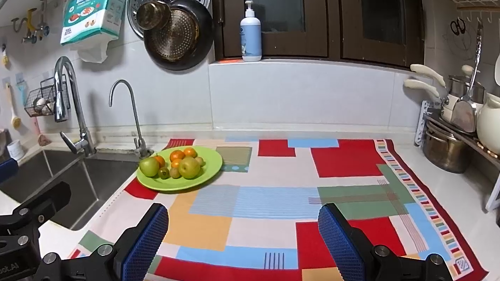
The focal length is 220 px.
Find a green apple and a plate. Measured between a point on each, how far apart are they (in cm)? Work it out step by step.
Green apple: pixel (190, 168), depth: about 47.6 cm
Plate: pixel (213, 159), depth: about 55.4 cm
Gap in the image plane: about 4.5 cm
Depth gap = 55.4 - 47.6 = 7.8 cm
Distance = sqrt(gap in the image plane^2 + depth gap^2) = sqrt(4.5^2 + 7.8^2) = 9.0 cm
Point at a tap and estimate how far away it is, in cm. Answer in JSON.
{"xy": [86, 144], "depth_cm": 66.0}
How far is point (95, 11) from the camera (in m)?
0.459
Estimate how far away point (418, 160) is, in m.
0.511
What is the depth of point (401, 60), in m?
0.576
